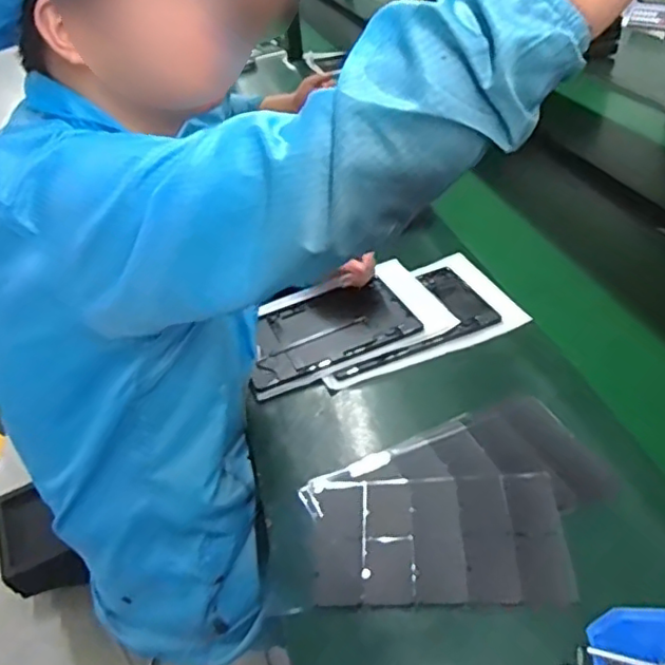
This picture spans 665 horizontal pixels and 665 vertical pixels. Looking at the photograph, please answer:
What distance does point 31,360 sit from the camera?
0.638 meters

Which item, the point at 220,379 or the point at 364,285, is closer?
the point at 220,379

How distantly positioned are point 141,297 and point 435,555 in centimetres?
34.5

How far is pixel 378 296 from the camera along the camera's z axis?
35.28 inches

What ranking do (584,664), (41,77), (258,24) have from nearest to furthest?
(584,664)
(41,77)
(258,24)

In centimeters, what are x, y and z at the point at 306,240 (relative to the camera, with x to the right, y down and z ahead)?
(-1.7, -6.2, 42.4)

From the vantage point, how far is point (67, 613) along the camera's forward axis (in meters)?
1.307

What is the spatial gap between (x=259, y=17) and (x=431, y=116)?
107.7cm

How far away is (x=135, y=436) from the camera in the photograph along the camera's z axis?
0.646m

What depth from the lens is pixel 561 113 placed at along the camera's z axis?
5.770ft

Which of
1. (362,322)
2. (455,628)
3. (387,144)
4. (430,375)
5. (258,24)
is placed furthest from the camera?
(258,24)

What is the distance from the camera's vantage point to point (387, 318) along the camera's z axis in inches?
33.66

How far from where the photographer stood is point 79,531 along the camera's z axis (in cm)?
72.2

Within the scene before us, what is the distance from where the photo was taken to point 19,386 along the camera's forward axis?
66.2 cm

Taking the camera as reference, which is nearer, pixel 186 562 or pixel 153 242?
pixel 153 242

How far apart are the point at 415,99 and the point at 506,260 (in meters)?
0.620

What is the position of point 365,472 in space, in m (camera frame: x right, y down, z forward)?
(0.035, 0.147, 0.664)

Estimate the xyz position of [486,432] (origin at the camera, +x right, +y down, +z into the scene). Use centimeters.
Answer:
(16.7, 10.8, 68.4)

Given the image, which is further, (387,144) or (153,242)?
(153,242)

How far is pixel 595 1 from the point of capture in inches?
14.82

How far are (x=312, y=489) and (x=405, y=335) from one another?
26.5 cm

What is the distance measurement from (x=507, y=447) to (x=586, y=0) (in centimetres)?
42.8

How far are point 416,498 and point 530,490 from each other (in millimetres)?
111
